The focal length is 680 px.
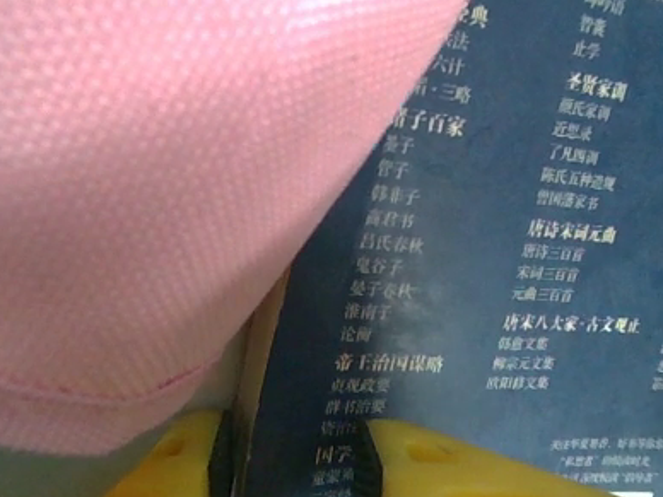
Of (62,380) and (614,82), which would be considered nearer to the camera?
(62,380)

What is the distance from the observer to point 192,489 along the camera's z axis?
0.232 feet

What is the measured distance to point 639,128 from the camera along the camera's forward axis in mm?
98

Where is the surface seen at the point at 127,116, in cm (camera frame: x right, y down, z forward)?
(-1.4, -0.9, 4.4)

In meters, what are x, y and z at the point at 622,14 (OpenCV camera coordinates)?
(0.039, -0.032, 0.091)

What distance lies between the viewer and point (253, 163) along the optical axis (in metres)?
0.05

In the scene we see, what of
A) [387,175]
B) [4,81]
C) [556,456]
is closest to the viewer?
[4,81]

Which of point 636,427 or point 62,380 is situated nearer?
point 62,380

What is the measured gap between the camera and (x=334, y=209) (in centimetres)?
8.3

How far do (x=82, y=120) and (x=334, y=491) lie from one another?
0.229 feet

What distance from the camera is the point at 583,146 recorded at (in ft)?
0.31

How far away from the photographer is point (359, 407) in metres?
0.09

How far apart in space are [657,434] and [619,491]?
11 mm

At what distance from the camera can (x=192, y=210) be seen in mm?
50

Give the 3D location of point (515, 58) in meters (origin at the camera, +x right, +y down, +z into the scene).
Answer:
(0.024, -0.025, 0.087)

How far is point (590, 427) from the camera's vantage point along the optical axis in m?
0.11

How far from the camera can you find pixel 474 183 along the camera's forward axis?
90 mm

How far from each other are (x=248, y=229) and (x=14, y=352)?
0.02 metres

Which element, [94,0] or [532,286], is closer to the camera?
[94,0]

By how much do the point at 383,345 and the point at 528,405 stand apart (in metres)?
0.03

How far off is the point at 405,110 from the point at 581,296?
4.2cm

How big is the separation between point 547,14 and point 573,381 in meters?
0.06

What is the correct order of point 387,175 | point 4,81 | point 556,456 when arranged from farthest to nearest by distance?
point 556,456 > point 387,175 > point 4,81
